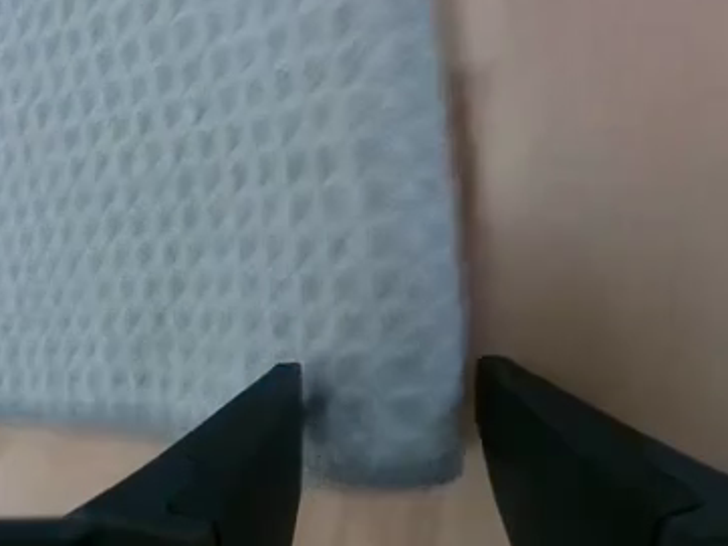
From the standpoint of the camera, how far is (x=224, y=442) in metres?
0.074

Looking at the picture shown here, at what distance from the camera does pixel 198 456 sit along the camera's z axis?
0.070 metres

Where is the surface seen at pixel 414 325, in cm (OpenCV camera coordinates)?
(0.8, 0.9, 10.9)

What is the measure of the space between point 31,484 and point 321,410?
0.105m

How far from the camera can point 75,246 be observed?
146 mm

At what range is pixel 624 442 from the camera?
76 millimetres

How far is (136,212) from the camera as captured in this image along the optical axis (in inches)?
5.30

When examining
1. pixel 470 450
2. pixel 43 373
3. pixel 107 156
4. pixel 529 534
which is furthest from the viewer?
pixel 43 373

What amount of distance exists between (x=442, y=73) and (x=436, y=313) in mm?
38

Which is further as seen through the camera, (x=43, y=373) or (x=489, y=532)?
(x=43, y=373)

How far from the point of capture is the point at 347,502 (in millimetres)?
126

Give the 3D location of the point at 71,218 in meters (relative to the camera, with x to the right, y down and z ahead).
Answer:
(-0.066, -0.012, 0.144)

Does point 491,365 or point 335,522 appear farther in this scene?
point 335,522

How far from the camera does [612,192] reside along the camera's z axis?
0.310ft

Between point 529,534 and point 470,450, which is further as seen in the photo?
point 470,450

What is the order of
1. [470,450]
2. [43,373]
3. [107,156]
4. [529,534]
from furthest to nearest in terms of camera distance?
[43,373]
[107,156]
[470,450]
[529,534]

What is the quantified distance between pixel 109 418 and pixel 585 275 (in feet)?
0.369

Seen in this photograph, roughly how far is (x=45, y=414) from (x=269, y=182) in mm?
96

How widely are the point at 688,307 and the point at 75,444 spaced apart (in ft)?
0.466

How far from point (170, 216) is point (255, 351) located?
3.2cm

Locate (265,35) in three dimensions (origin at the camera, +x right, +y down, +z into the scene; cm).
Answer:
(-1.7, -4.1, 11.3)

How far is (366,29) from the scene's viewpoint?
104mm

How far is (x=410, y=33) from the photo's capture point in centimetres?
10.2
